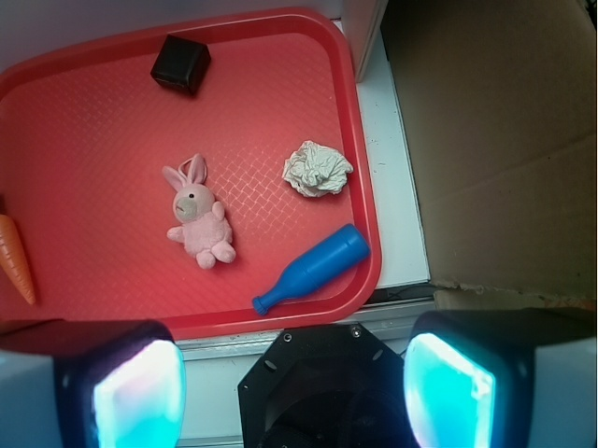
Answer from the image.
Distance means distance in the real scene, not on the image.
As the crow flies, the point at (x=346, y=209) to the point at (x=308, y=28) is 7.4 in.
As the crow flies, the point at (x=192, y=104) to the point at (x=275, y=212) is 5.4 in.
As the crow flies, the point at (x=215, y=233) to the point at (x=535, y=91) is 9.1 in.
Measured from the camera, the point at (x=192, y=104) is 12.0 in away.
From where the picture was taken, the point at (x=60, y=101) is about 12.2 in away.
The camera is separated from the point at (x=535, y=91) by 5.5 in.
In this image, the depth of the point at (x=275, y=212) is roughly 11.5 in.
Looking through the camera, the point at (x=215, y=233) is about 10.4 in away.
